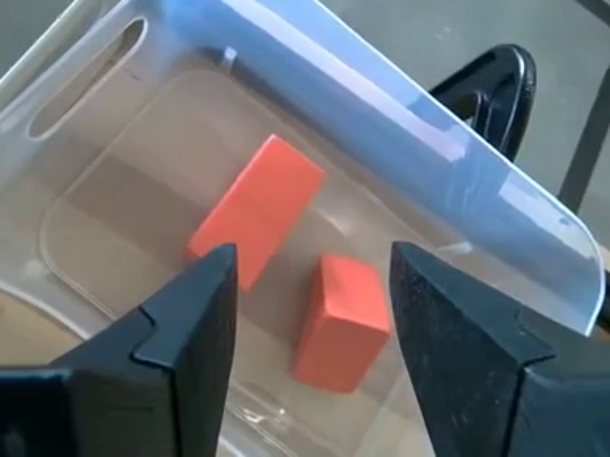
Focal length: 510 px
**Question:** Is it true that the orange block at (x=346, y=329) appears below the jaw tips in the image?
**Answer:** yes

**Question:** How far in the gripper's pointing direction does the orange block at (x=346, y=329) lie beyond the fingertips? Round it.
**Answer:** 8 centimetres

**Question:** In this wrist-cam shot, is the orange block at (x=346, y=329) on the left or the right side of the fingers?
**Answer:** right

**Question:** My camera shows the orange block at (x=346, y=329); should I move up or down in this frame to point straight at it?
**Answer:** down

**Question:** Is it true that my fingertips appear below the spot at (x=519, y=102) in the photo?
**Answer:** yes

